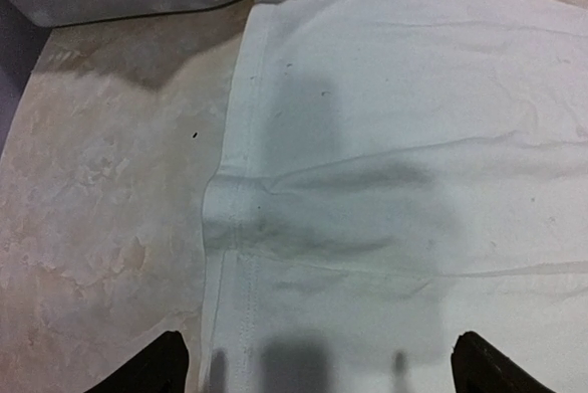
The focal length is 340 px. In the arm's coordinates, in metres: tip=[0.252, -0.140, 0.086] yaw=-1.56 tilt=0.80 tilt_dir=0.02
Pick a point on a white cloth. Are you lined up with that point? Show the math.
White cloth: at (426, 180)
Spot straight below the gripper: (321, 333)
Gap right in the image ≈ 0.063 m
Gap up in the image ≈ 0.086 m
Image right, in the arm's axes = (cos(yaw), sin(yaw)) = (cos(-1.56), sin(-1.56)) = (0.011, -1.000)
Image up, in the arm's axes = (-sin(yaw), cos(yaw)) = (1.000, 0.011)
Move = gap right × image right + gap up × image up = 0.063 × (0.011, -1.000) + 0.086 × (1.000, 0.011) = (0.087, -0.062) m
New position = tip + move = (0.252, -0.140) + (0.087, -0.062) = (0.339, -0.202) m
Distance to move = √(0.087² + (-0.062)²) = 0.107 m
Lined up (within 0.02 m)? 0.107 ≥ 0.02, so no
